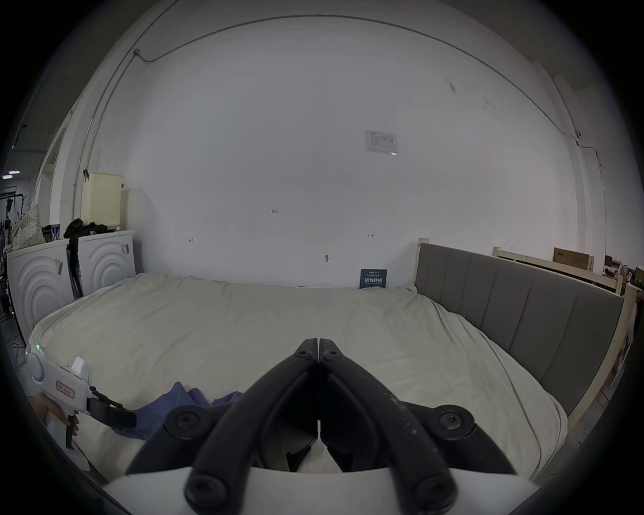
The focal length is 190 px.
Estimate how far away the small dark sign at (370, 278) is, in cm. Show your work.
Physical size: about 17.4 cm
Edges: (360, 278), (386, 279)
Apparent size = sqrt((386 - 360)^2 + (279 - 278)^2) = 26 px
Depth = focal length * physical size / apparent size = 190 * 17.4 / 26 = 127.2 cm
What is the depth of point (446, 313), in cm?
67.8
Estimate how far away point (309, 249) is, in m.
1.19
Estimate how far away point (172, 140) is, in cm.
104.0
